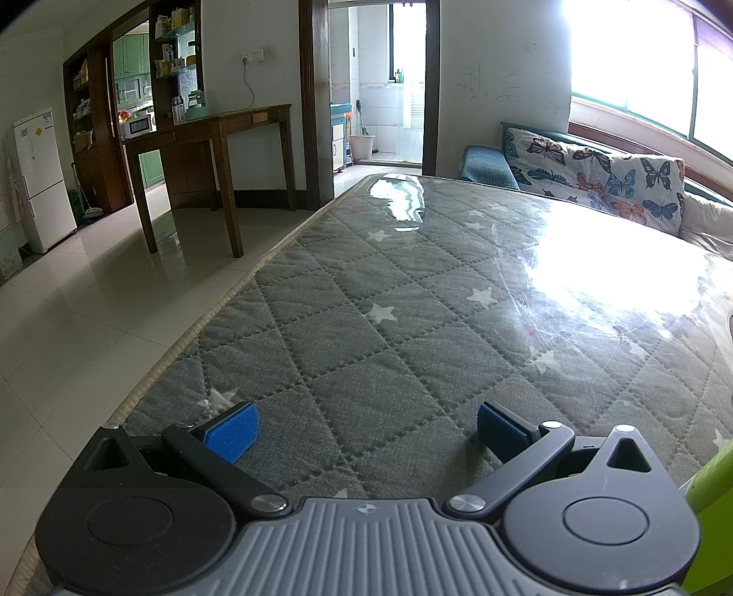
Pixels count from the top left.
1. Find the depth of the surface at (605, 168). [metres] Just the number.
1.243
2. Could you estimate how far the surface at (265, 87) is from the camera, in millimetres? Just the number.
1699
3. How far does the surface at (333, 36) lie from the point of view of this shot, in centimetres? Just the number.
279.0
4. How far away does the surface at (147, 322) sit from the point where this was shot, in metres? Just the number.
1.257
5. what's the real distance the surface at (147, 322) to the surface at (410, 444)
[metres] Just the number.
1.485
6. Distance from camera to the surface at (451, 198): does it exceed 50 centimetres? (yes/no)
no
